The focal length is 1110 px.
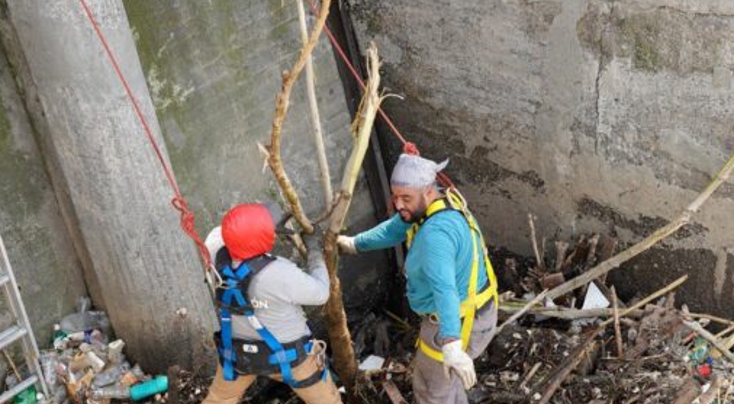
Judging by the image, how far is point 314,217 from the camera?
7.96 meters

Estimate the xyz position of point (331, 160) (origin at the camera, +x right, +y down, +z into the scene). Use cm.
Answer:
(-26, -30, 798)

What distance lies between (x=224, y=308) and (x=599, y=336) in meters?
2.61

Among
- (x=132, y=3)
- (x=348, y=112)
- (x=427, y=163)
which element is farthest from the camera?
(x=348, y=112)

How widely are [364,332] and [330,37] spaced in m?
2.16

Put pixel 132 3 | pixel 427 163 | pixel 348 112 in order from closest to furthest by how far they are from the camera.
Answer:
1. pixel 427 163
2. pixel 132 3
3. pixel 348 112

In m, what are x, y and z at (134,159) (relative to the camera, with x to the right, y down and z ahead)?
(-1.30, -0.24, 6.18)

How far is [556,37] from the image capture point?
691 cm

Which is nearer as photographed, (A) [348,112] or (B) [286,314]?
(B) [286,314]

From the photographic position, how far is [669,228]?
672 cm

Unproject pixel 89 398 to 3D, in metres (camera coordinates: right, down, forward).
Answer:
(-1.67, 1.18, 6.62)

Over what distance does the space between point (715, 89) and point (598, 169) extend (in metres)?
1.01

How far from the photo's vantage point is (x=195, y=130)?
710 cm

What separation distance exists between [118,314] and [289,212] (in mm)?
1634

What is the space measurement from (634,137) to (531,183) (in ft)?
3.06

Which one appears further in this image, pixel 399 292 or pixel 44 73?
pixel 399 292

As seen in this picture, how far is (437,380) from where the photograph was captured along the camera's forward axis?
5750 millimetres

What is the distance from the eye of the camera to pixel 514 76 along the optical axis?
7.25m

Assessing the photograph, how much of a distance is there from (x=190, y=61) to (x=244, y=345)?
2.20 meters

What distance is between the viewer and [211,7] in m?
7.05

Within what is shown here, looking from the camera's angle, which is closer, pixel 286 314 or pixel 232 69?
pixel 286 314

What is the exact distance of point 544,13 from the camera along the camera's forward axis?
6.87 m

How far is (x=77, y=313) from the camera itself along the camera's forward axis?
7.00 metres
